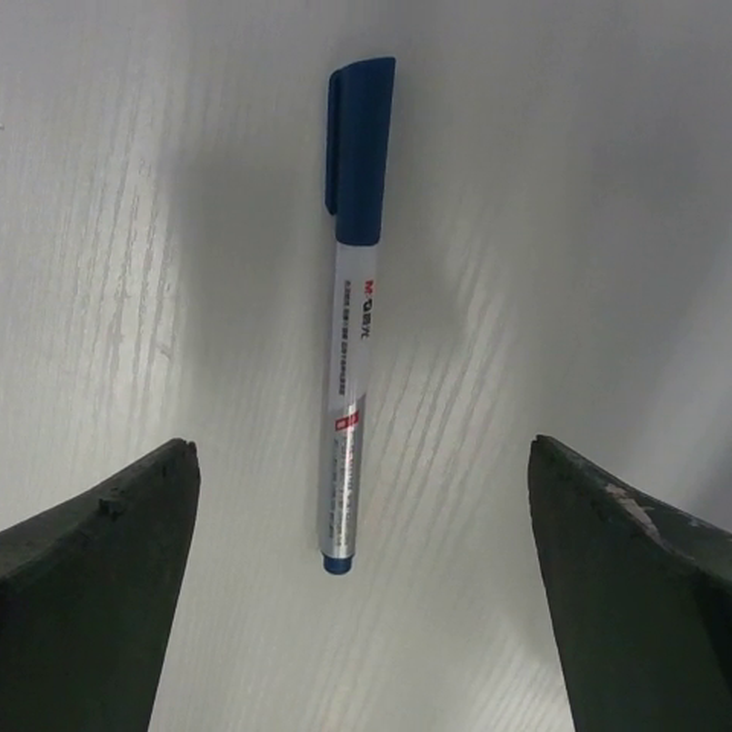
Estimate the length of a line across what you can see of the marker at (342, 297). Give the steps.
Real size: about 13.4 cm
Opposite edges: (321, 556), (363, 61)
Apparent size = sqrt((363 - 321)^2 + (556 - 61)^2) = 497 px
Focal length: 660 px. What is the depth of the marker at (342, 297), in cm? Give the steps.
Distance from the camera = focal length * real size / apparent size = 660 * 13.4 / 497 = 17.8 cm
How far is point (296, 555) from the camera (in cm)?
20.2
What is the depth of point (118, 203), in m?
0.157
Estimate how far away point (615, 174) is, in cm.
16.5
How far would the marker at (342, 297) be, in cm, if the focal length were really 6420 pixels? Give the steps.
Distance from the camera = focal length * real size / apparent size = 6420 * 13.4 / 497 = 173.1 cm
